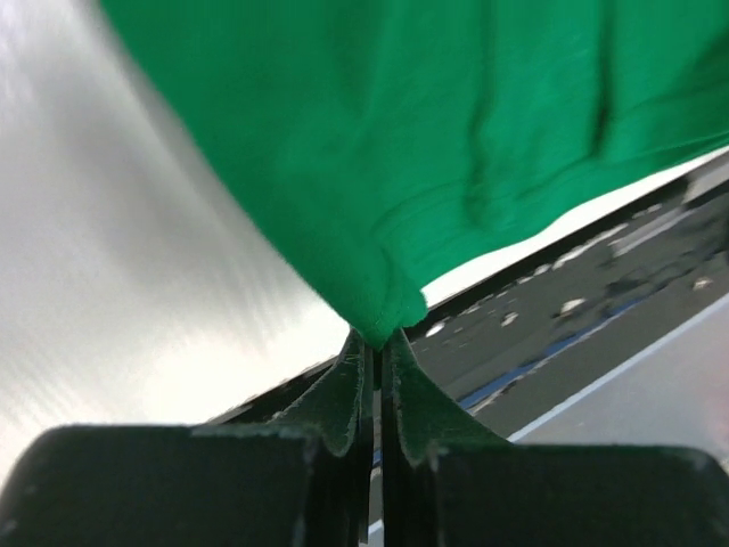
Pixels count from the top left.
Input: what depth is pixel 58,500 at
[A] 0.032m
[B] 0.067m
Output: A
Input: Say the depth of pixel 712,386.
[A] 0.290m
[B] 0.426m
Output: B
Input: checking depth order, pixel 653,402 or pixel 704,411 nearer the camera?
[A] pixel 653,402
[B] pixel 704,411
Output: A
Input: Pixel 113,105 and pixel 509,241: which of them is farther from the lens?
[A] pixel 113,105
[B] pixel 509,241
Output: B
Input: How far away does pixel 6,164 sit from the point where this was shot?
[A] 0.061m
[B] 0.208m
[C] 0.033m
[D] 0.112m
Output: D
